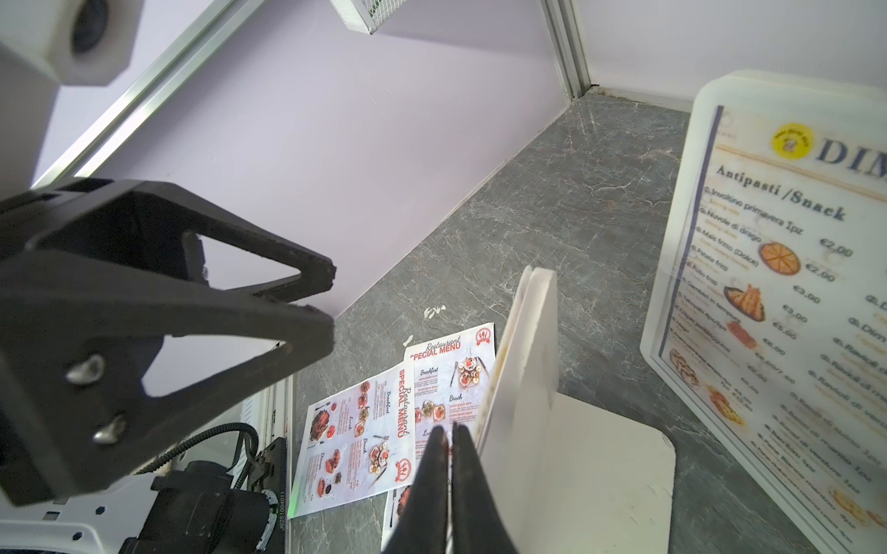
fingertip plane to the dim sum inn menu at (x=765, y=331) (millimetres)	65
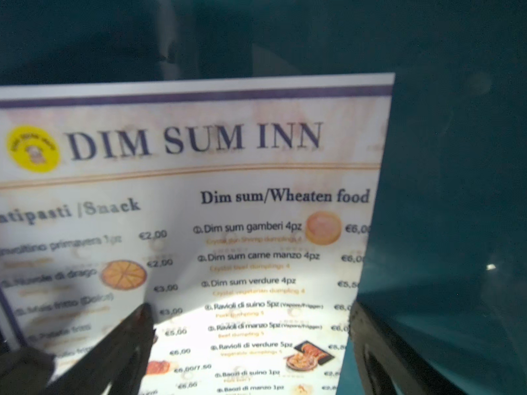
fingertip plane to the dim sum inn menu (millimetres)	11
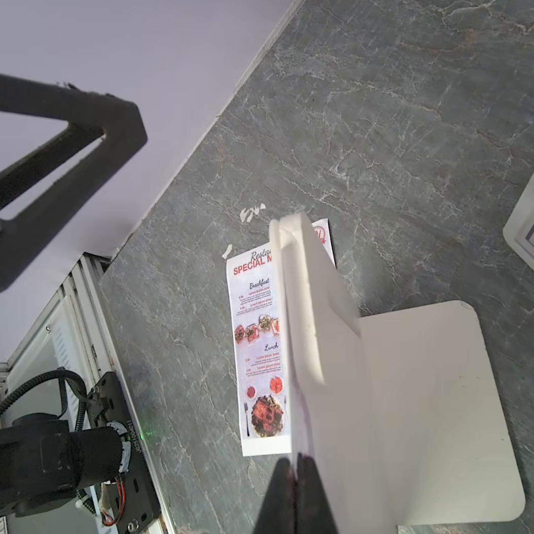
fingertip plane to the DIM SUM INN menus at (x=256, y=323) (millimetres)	257
